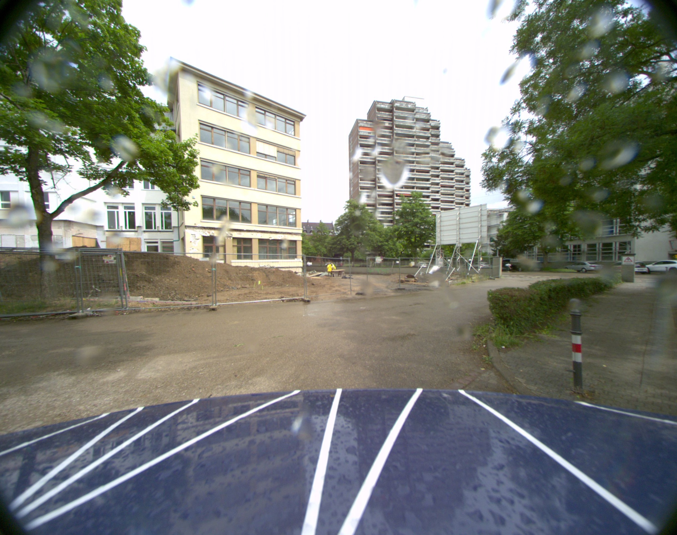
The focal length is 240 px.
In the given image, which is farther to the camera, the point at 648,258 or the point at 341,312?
the point at 648,258

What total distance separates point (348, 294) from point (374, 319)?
736 centimetres

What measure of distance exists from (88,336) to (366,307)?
826 cm

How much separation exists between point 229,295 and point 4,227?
28.7m

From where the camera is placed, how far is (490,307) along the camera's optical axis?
483 cm

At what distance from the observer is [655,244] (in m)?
33.4

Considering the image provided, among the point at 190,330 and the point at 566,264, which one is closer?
the point at 190,330

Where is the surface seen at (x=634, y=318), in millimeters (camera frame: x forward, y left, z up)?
(6234, -7715, -1262)

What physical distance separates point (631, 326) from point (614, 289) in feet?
39.9

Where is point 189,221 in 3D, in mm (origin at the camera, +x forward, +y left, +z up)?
(23867, 15118, 4838)

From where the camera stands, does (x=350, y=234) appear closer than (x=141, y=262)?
No

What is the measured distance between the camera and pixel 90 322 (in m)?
7.06

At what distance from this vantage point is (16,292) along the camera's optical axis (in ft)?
29.9

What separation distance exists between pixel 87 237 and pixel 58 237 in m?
2.36

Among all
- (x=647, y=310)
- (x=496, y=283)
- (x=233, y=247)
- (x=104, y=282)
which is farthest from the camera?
(x=233, y=247)

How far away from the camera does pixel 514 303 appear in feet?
16.3

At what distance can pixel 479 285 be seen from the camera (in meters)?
18.2

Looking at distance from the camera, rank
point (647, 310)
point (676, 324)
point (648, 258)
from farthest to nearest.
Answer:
point (648, 258)
point (647, 310)
point (676, 324)

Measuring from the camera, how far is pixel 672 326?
5.39 m

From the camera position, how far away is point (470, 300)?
451 inches

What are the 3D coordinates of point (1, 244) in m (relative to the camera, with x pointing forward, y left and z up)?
(22.88, 32.60, 2.49)

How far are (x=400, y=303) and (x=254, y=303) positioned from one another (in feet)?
21.7

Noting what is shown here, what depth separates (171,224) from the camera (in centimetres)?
3468
